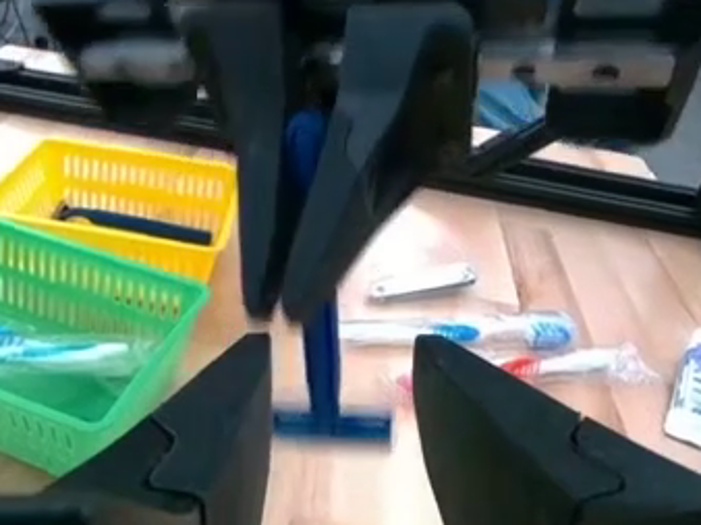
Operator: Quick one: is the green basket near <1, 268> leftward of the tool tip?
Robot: yes
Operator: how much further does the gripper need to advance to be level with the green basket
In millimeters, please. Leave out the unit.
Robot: 269
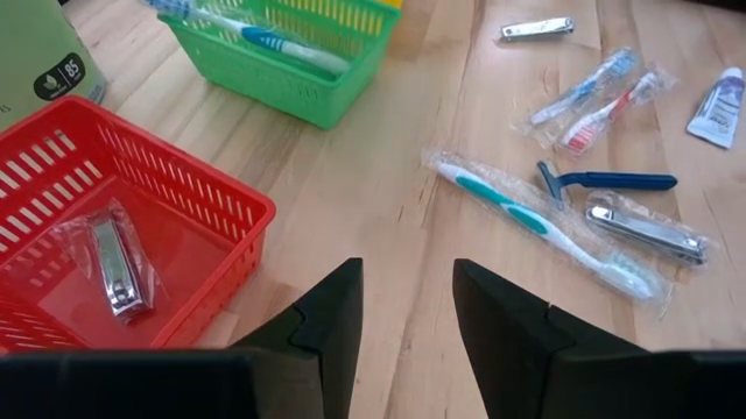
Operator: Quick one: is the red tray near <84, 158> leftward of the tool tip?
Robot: yes
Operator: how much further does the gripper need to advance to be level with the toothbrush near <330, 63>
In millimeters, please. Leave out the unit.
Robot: 241
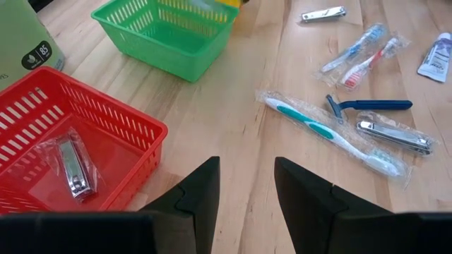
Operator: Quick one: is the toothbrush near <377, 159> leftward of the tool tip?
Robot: no
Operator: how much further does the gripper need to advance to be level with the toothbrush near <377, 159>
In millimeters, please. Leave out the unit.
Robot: 118
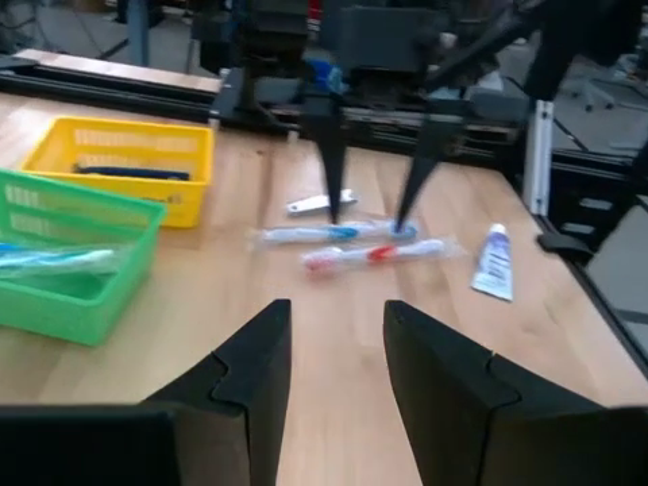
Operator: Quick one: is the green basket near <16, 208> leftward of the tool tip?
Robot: yes
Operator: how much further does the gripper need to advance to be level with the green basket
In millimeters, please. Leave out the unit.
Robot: 244
